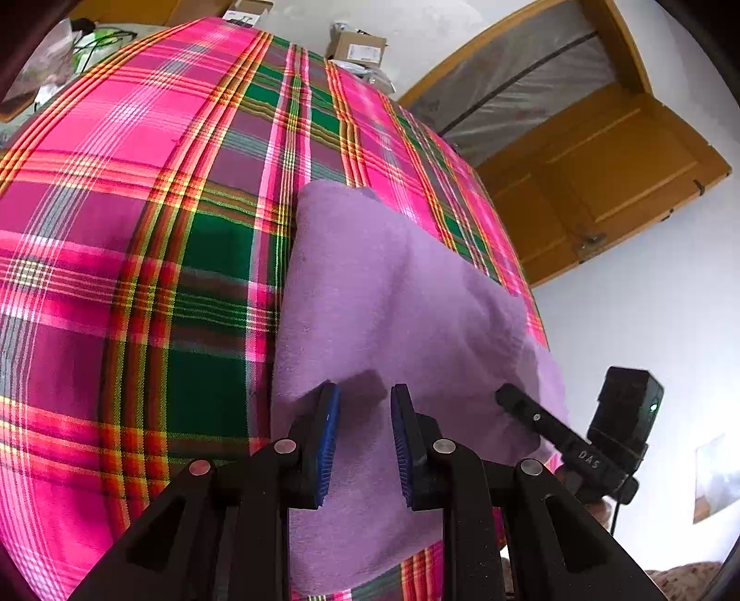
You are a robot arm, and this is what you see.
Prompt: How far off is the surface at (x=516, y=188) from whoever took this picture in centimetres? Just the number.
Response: 141.6

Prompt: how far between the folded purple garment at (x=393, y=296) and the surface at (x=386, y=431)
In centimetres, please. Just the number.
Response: 8.0

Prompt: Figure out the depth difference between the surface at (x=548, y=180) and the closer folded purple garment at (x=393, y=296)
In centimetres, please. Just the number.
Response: 106.7

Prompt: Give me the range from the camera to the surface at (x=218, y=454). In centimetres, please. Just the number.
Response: 9.6

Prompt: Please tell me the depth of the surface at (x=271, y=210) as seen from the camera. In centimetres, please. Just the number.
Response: 16.5

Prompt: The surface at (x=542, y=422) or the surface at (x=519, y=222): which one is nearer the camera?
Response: surface at (x=542, y=422)

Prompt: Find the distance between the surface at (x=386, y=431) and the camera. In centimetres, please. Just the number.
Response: 14.2

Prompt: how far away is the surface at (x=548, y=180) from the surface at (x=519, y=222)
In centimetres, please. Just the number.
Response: 33.0

